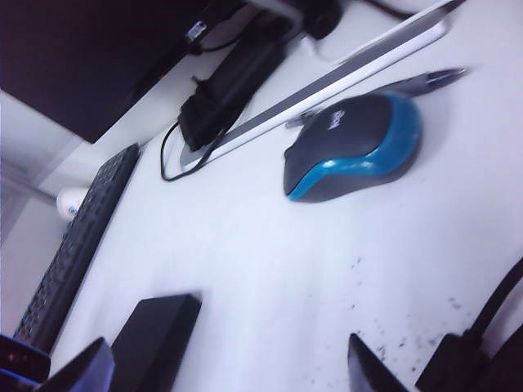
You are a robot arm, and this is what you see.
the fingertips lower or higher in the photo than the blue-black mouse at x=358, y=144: lower
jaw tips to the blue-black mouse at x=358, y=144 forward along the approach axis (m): 0.12
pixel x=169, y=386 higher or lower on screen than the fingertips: lower
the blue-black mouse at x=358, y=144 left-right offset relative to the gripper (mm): right: 55
